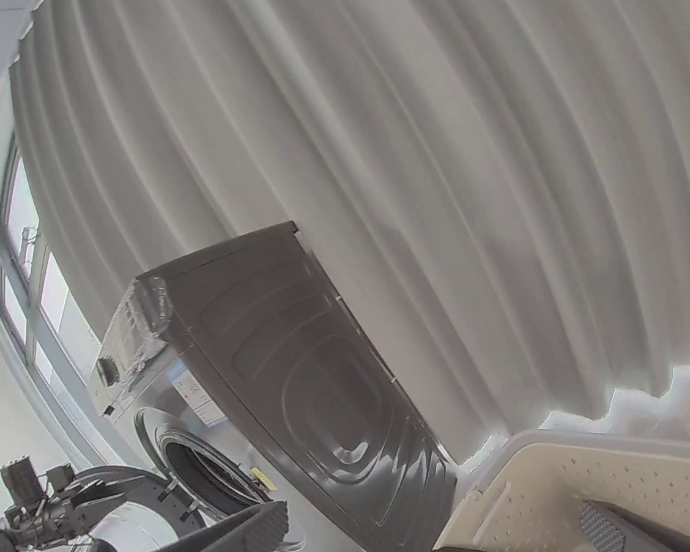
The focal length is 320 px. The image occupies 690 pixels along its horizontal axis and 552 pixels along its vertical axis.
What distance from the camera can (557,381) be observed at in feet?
2.187

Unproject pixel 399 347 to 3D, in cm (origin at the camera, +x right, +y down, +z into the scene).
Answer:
(13.4, 17.7, 77.5)

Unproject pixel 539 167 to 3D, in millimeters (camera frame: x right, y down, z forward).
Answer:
(375, -239, 560)

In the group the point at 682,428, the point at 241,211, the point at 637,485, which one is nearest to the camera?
the point at 637,485

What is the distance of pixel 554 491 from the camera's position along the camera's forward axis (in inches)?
13.75

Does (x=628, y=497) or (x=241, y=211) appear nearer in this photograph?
(x=628, y=497)

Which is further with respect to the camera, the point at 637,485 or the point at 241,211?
the point at 241,211

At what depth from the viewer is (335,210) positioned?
2.540ft

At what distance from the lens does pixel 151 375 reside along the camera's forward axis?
19.24 inches

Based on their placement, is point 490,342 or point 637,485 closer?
point 637,485

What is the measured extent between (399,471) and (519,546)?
1.051 feet

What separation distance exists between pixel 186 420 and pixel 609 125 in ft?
3.084

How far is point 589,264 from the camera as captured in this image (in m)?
0.565

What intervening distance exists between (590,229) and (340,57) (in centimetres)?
64.7

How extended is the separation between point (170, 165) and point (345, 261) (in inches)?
27.31

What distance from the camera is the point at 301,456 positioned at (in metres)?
0.470

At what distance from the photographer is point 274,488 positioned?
46.1 centimetres

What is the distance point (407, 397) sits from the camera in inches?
30.22

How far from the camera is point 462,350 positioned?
2.277 feet

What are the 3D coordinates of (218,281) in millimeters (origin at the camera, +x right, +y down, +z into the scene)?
(-211, 4, 535)

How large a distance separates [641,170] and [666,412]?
0.599 metres

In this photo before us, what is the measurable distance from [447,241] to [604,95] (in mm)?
454

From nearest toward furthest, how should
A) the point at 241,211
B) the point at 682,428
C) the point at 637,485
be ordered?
the point at 637,485, the point at 682,428, the point at 241,211
